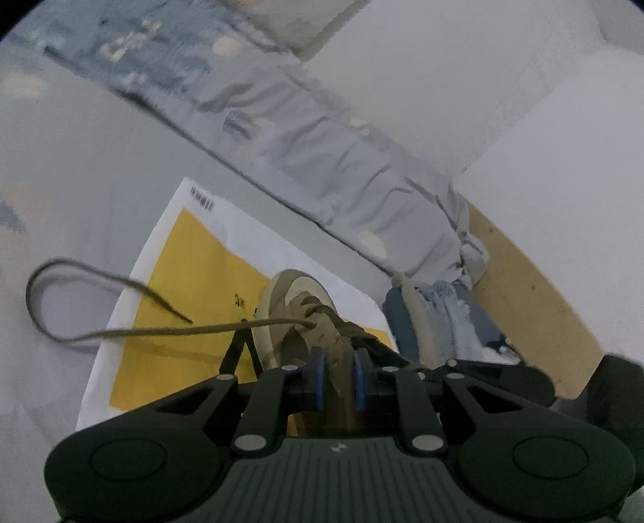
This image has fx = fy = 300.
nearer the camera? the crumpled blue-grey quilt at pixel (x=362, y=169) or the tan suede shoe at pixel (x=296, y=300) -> The tan suede shoe.
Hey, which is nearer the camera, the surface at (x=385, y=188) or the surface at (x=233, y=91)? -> The surface at (x=233, y=91).
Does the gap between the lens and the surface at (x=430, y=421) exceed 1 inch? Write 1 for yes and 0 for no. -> 1
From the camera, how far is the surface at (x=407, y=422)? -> 2.6 inches.
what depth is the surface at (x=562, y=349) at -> 31.8 inches.
